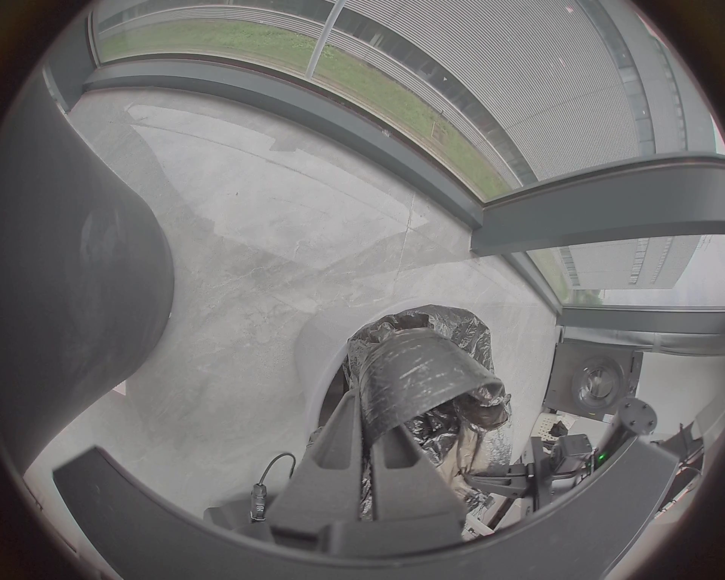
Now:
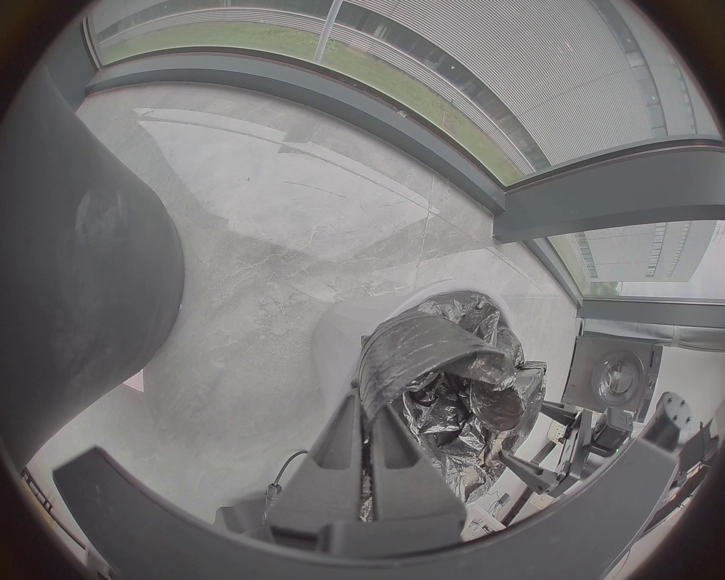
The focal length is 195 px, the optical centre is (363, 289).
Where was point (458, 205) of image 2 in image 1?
[437, 220]
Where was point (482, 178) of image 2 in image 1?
[461, 195]
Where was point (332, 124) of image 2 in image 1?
[319, 141]
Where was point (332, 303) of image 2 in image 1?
[313, 313]
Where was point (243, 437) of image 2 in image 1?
[228, 439]
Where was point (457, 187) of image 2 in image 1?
[437, 203]
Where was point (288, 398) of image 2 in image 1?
[271, 403]
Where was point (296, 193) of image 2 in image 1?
[282, 209]
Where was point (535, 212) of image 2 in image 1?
[510, 228]
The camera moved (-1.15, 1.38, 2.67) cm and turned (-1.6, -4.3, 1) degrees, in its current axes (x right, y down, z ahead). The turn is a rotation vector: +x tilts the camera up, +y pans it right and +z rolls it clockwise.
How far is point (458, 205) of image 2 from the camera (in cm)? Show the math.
Match in image 1: (437, 220)
Lens distortion: too large to triangulate
Depth: about 49.0 cm
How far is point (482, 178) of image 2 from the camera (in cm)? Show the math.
Match in image 1: (461, 195)
Lens distortion: too large to triangulate
Depth: about 46.6 cm
